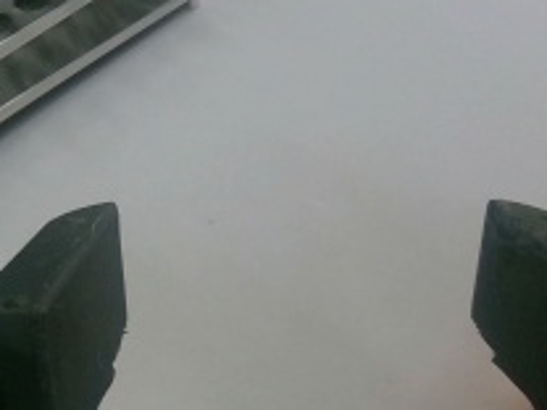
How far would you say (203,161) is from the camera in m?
0.255

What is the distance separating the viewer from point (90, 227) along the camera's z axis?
0.090 metres

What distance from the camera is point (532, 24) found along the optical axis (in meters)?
0.303

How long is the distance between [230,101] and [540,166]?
0.141m

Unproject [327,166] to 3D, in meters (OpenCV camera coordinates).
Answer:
(0.023, -0.016, 0.248)

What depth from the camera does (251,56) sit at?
30.0 cm

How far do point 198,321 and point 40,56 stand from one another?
156mm

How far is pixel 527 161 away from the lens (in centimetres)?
24.4

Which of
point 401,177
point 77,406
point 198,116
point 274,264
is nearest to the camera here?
point 77,406

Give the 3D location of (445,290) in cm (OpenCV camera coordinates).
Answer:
(6.2, 3.1, 20.7)

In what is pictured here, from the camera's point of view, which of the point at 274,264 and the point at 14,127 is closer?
the point at 274,264

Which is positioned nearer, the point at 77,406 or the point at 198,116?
the point at 77,406

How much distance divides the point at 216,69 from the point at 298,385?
0.172 meters

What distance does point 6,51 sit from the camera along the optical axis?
0.251 meters

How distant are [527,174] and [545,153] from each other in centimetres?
1.5

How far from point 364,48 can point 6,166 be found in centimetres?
18.3

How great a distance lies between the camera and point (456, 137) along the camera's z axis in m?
0.255

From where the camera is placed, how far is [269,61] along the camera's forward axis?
296 millimetres

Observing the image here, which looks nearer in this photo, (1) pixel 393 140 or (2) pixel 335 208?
(2) pixel 335 208

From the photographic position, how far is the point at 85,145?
0.265 meters

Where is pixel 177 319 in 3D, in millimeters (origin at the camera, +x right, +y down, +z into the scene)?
(-35, 42, 205)

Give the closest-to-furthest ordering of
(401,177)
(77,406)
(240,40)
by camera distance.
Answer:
(77,406) → (401,177) → (240,40)

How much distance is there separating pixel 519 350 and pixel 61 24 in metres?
0.258
